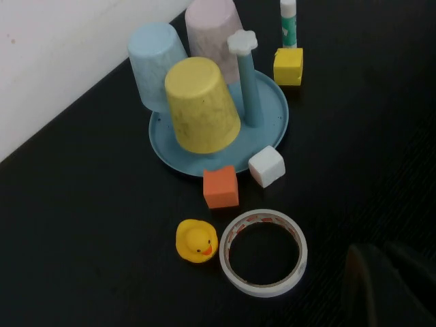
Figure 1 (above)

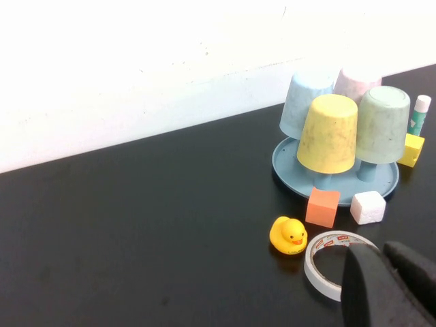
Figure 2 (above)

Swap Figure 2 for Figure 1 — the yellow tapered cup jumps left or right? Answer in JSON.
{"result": "left"}

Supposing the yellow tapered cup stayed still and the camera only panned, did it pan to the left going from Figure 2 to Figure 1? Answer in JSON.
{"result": "no"}

